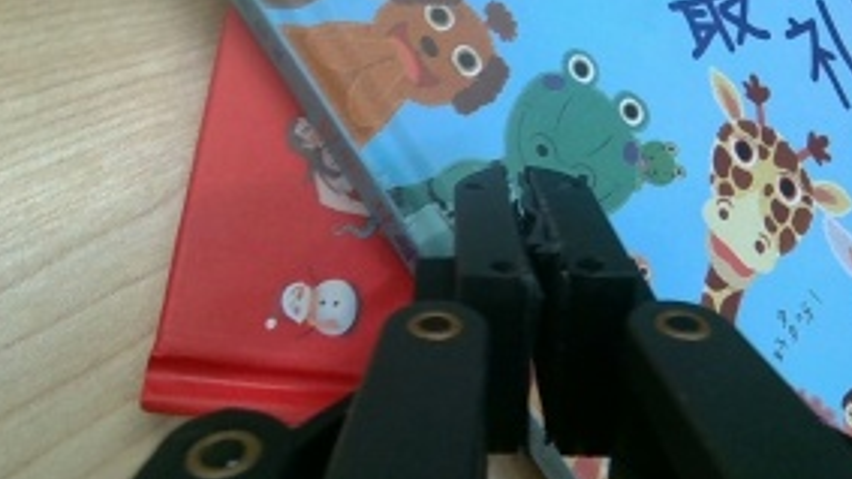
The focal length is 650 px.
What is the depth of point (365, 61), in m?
0.116
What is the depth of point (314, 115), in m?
0.117
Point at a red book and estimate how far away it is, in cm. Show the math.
Location: (251, 260)
Opposite edges: (184, 210), (401, 259)
Apparent size = √((401 - 184)² + (259 - 210)²) = 222 px
True size ≈ 3.8 cm
Depth = focal length · true size / apparent size = 650 · 3.8 / 222 = 11.1 cm
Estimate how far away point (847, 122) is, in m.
0.167
